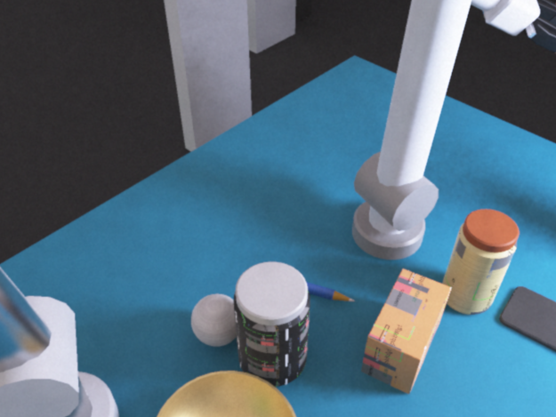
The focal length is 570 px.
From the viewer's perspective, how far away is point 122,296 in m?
0.81

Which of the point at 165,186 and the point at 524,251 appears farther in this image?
the point at 165,186

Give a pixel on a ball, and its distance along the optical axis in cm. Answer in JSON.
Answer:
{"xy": [214, 320], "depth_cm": 70.7}

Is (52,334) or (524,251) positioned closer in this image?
(52,334)

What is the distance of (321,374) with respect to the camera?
0.72 metres

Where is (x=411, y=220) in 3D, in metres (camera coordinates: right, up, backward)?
(0.188, -0.016, -0.813)

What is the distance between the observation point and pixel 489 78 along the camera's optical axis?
105.18 inches

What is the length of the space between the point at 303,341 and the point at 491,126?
643 millimetres

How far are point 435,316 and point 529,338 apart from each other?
0.531ft

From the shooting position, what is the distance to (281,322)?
61.5 centimetres

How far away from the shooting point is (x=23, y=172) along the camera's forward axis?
7.254 feet

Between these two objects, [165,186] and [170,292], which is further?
[165,186]

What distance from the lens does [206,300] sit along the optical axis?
726mm

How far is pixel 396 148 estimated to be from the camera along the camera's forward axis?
2.443 ft

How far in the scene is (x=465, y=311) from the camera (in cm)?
77.8

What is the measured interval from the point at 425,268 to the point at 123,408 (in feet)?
1.51

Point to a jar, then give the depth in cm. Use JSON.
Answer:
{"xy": [479, 260], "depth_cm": 70.7}

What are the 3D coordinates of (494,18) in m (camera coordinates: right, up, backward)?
(0.289, 0.255, -0.775)

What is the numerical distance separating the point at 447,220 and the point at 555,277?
0.568ft
